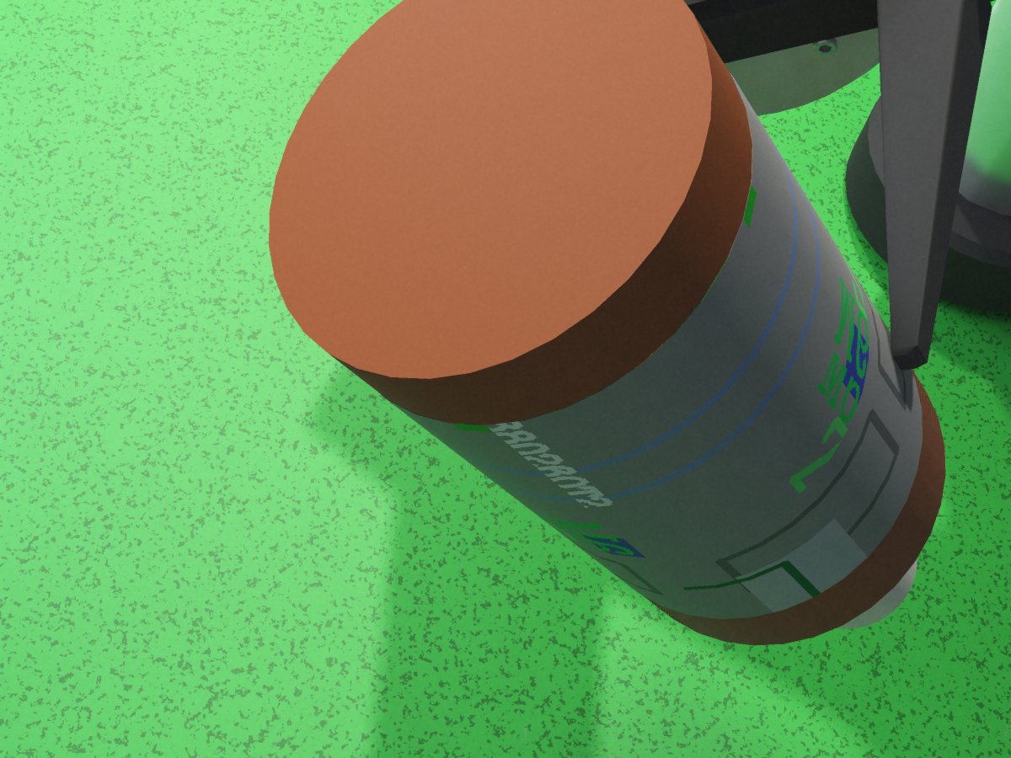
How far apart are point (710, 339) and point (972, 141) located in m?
0.40

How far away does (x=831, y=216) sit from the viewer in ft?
2.02

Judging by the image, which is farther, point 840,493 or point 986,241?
point 986,241

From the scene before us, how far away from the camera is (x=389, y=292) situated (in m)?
0.21

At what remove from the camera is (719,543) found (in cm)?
24.7

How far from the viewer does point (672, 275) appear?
0.20 metres

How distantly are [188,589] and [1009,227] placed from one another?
1.065 feet

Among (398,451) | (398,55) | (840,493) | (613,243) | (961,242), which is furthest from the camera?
(961,242)

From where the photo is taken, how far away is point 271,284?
561 millimetres

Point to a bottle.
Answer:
(612, 306)

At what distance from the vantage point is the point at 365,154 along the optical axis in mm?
220

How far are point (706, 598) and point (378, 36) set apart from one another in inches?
4.36

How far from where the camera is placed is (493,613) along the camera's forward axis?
0.51 meters

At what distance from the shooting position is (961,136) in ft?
0.92

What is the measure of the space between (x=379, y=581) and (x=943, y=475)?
0.833ft

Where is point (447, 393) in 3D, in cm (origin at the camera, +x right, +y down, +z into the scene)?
(-0.7, 0.2, 20.1)

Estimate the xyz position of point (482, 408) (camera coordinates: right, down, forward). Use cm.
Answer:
(-0.3, 0.4, 20.5)

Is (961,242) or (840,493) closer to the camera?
(840,493)
